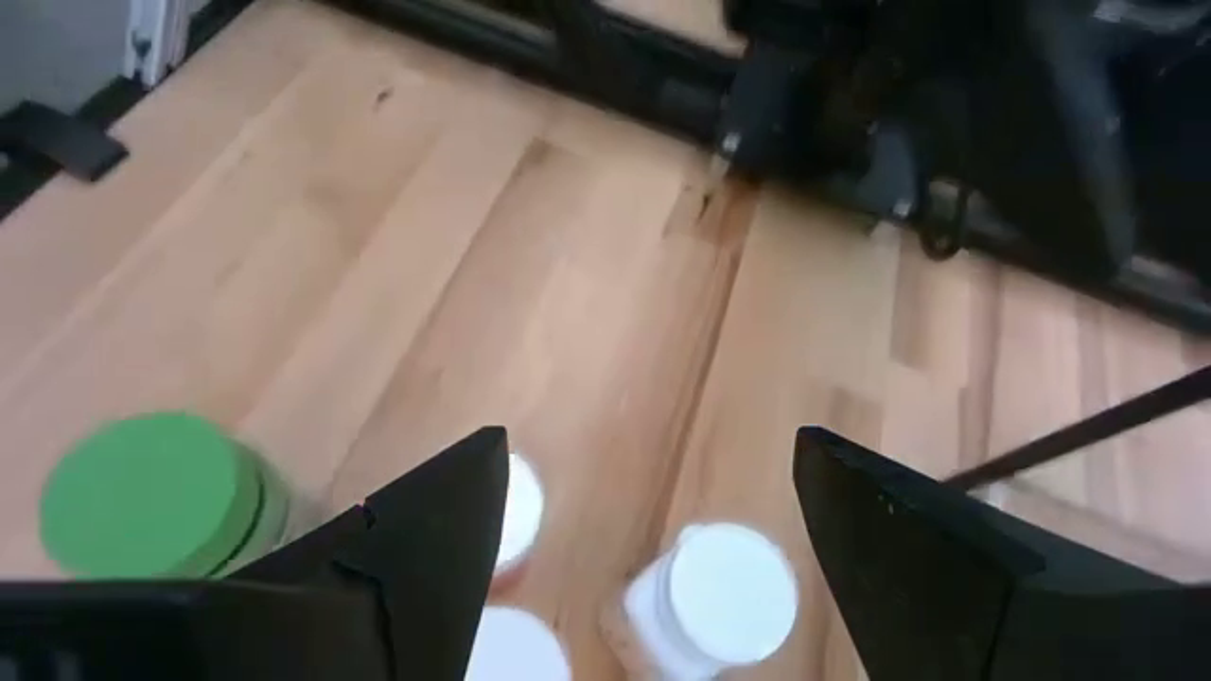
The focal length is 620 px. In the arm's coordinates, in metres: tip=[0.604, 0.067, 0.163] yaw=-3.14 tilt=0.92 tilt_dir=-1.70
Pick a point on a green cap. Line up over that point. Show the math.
Green cap: at (154, 496)
Where the gripper would land: (559, 597)
Gap right in the picture ~ -0.113 m
Gap up in the picture ~ 0.005 m
Picture right, in the arm's axes = (cos(yaw), sin(yaw)) = (cos(-3.14), sin(-3.14)) = (-1.000, -0.002)
Picture up, in the arm's axes = (-sin(yaw), cos(yaw)) = (0.002, -1.000)
Move = gap right * picture right + gap up * picture up = -0.113 * (-1.000, -0.002) + 0.005 * (0.002, -1.000) = (0.113, -0.005) m
Goal = tip + move = (0.604, 0.067) + (0.113, -0.005) = (0.717, 0.062) m
Length of the move = sqrt(0.113**2 + (-0.005)**2) = 0.113 m
Lined up already (within 0.02 m)? 0.113 >= 0.02, so no
